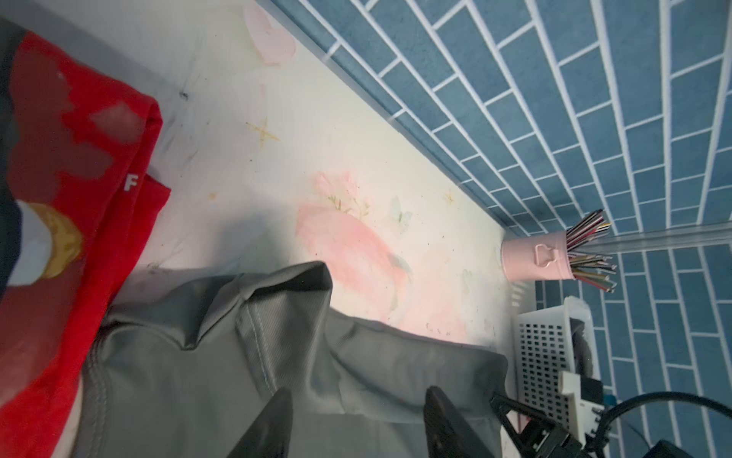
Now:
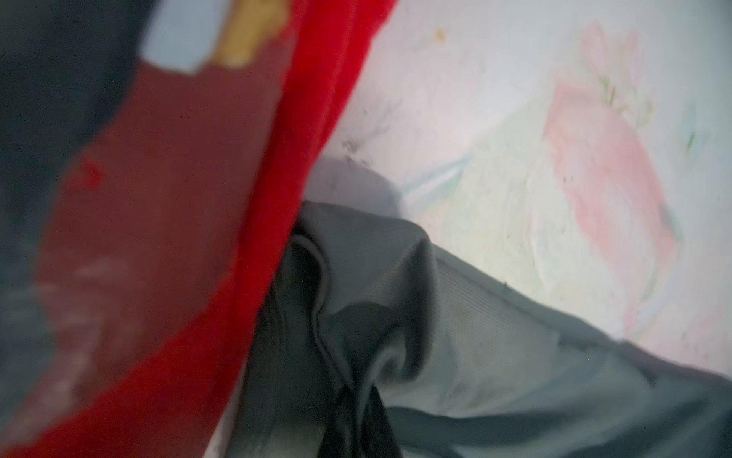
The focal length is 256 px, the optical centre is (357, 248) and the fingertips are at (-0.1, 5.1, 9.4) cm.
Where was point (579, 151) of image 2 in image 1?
[323, 237]
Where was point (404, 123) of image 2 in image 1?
[192, 244]
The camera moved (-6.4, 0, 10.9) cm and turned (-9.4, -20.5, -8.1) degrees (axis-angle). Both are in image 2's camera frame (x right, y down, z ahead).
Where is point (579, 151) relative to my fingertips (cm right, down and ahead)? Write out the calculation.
Same point in image 1: (323, 237)
Lens distortion: small
Corrected for the turn = (323, 237) rotated by (9.4, 20.5, 8.1) degrees = (421, 195)
Disparity in x = 421 - 579 = -158 px
Pixels from centre = 421 - 357 = 64 px
Depth = (focal length * move right - pixels from centre * move ahead) / disparity = (256 * (-6.4) - 64 * 10.9) / (-158) = (-1638.4 - 697.6) / (-158) = -2336 / (-158) = 14.8 cm
Right of the camera ≈ 12.9 cm
Down from the camera ≈ -5.3 cm
Offset = (right, down, depth) - fingertips = (12.9, -5.3, 14.8) - (-0.1, 5.1, 9.4) = (13.0, -10.4, 5.4) cm
Is that point where the fingertips would close? no
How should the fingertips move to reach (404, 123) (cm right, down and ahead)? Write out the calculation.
Same point in image 1: (192, 244)
Lens distortion: small
Corrected for the turn = (192, 244) rotated by (9.4, 20.5, 8.1) degrees = (304, 190)
Disparity in x = 304 - 404 = -100 px
Pixels from centre = 304 - 357 = -53 px
Depth = (focal length * move right - pixels from centre * move ahead) / disparity = (256 * (-6.4) - (-53) * 10.9) / (-100) = (-1638.4 - (-577.7)) / (-100) = -1060.7 / (-100) = 10.6 cm
Right of the camera ≈ 2.0 cm
Down from the camera ≈ -4.9 cm
Offset = (right, down, depth) - fingertips = (2.0, -4.9, 10.6) - (-0.1, 5.1, 9.4) = (2.1, -10.0, 1.2) cm
Is that point where the fingertips would close? no
